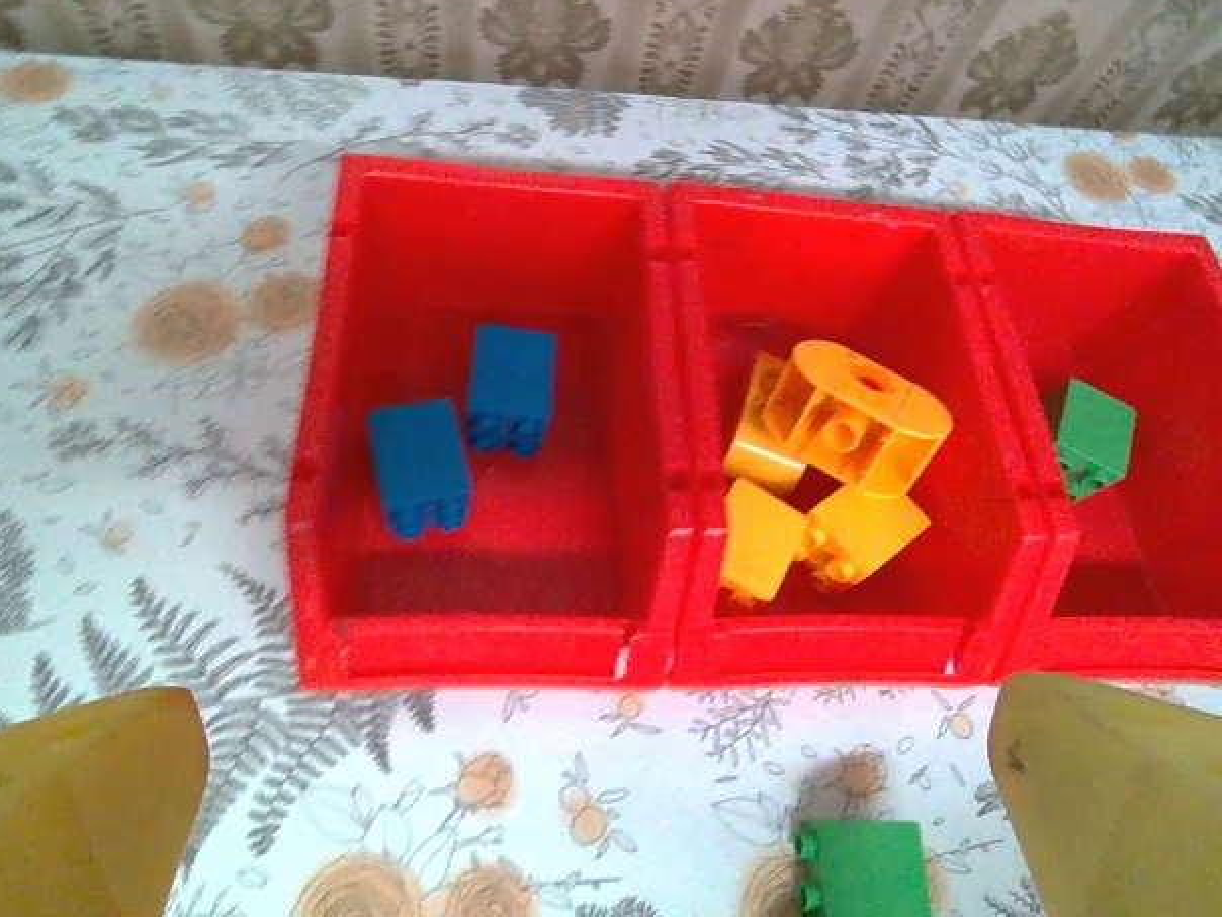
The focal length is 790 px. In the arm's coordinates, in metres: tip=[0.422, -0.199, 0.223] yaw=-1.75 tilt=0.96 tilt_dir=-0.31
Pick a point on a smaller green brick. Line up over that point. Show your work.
Smaller green brick: pixel (1093, 436)
Going straight down, the gripper lands at: (491, 813)
Gap right in the image ≈ 0.249 m
Gap up in the image ≈ 0.143 m
Image right, in the arm's axes = (cos(yaw), sin(yaw)) = (cos(-1.75), sin(-1.75)) = (-0.178, -0.984)
Image up, in the arm's axes = (-sin(yaw), cos(yaw)) = (0.984, -0.178)
Move = gap right × image right + gap up × image up = 0.249 × (-0.178, -0.984) + 0.143 × (0.984, -0.178) = (0.096, -0.270) m
Target = tip + move = (0.422, -0.199) + (0.096, -0.270) = (0.518, -0.469) m
Length of the move = √(0.096² + (-0.270)²) = 0.287 m
Lined up before moving (within 0.02 m)? 0.287 ≥ 0.02, so no
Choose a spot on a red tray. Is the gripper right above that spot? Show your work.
Red tray: pixel (1107, 308)
Going straight down, the gripper lands at: (491, 813)
Gap right in the image ≈ 0.272 m
Gap up in the image ≈ 0.207 m
Image right, in the arm's axes = (cos(yaw), sin(yaw)) = (cos(-1.75), sin(-1.75)) = (-0.178, -0.984)
Image up, in the arm's axes = (-sin(yaw), cos(yaw)) = (0.984, -0.178)
Move = gap right × image right + gap up × image up = 0.272 × (-0.178, -0.984) + 0.207 × (0.984, -0.178) = (0.155, -0.304) m
Target = tip + move = (0.422, -0.199) + (0.155, -0.304) = (0.577, -0.503) m
Length of the move = √(0.155² + (-0.304)²) = 0.341 m
Lined up (within 0.02 m)? 0.341 ≥ 0.02, so no
